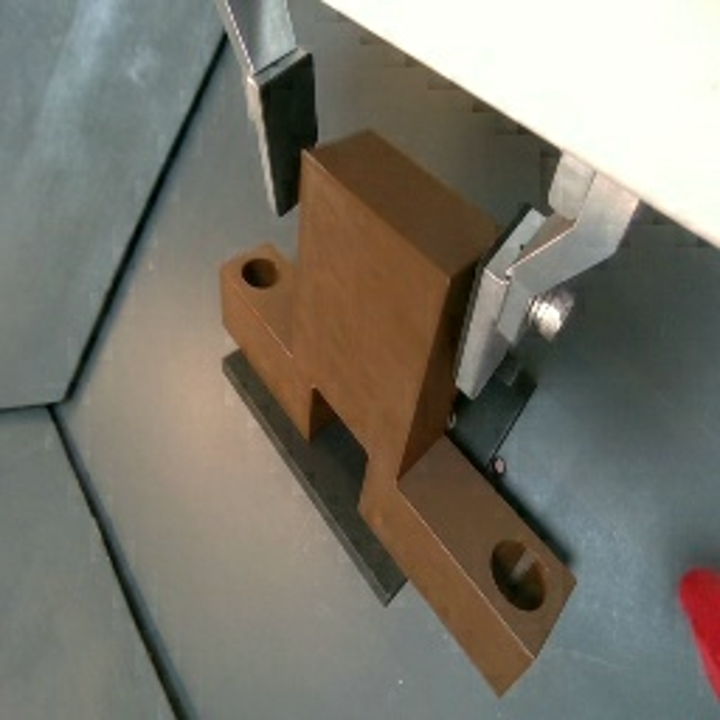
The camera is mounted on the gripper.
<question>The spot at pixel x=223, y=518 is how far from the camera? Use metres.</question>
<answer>0.261 m</answer>
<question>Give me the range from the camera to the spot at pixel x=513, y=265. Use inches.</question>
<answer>4.1 in</answer>
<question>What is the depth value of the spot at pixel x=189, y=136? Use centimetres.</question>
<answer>31.3 cm</answer>
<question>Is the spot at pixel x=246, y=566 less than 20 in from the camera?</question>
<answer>yes</answer>
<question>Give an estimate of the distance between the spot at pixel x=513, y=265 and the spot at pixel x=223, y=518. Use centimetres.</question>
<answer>21.3 cm</answer>
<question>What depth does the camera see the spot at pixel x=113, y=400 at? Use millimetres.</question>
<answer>323 mm</answer>
